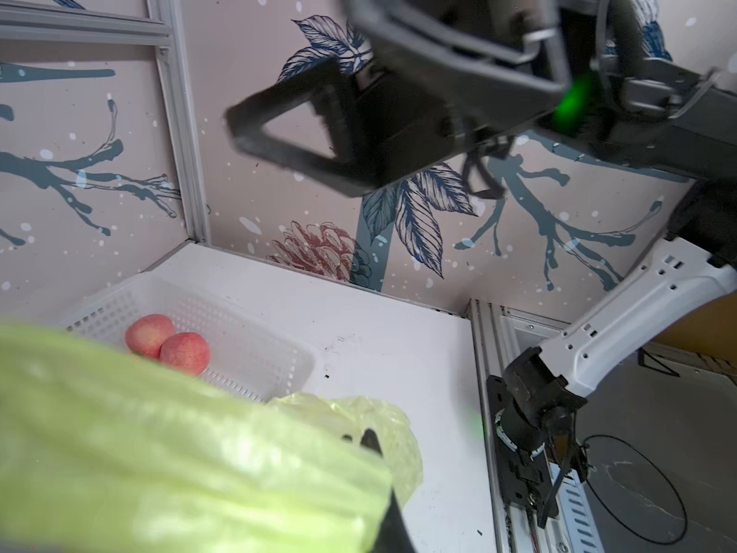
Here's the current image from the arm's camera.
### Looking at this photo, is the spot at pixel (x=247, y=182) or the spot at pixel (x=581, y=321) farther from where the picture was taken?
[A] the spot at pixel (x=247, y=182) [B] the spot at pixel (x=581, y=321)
A

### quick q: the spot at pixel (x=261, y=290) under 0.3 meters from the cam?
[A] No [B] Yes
A

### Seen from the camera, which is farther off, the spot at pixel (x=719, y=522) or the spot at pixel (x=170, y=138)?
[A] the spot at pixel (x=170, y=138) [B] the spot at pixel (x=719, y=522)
A

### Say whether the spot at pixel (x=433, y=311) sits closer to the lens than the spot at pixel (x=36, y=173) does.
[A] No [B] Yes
A

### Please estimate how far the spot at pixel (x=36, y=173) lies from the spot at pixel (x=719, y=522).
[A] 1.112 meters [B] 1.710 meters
A

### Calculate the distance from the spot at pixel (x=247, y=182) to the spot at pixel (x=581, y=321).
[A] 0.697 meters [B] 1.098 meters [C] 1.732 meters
A

